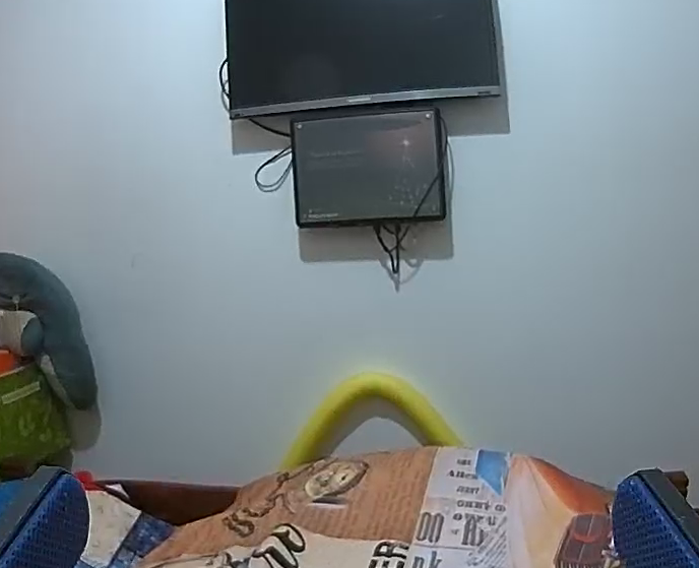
### How far does pixel (x=13, y=314) lie from the point of view of this shot? Use metres. A rough figure will do. Answer in a sentence.
Pixel (x=13, y=314) is at a depth of 1.7 m.

### What depth would a depth sensor at the camera report for pixel (x=395, y=198)? Use metres. A rough figure will do. Answer in a sentence.
Pixel (x=395, y=198) has a depth from the camera of 1.6 m.

### Give me the depth of pixel (x=666, y=555). Use metres. A rough figure will do. Answer in a sentence.
From the lens, pixel (x=666, y=555) is about 0.1 m away.

### depth from camera for pixel (x=684, y=14)
Use metres. A rough figure will do. Answer in a sentence.
The photo places pixel (x=684, y=14) at a depth of 1.5 m.

### How far would I have to move to get from pixel (x=395, y=198) to pixel (x=519, y=194) in a straight line? Use metres. A rough figure will do. Answer in a sentence.
Pixel (x=395, y=198) and pixel (x=519, y=194) sit about 0.3 m from each other.

### Range to pixel (x=685, y=357)? Use metres. A rough figure will do. Answer in a sentence.
The camera is separated from pixel (x=685, y=357) by 1.6 m.

### what's the real distance pixel (x=684, y=14) to pixel (x=13, y=314)
Use metres. A rough figure will do. Answer in a sentence.
The direct distance between pixel (x=684, y=14) and pixel (x=13, y=314) works out to 2.1 m.

### How far apart, point to point, are pixel (x=183, y=289) and pixel (x=685, y=357)? Use metres. A rough figure will do. Answer in a sentence.
Pixel (x=183, y=289) and pixel (x=685, y=357) sit about 1.5 m from each other.

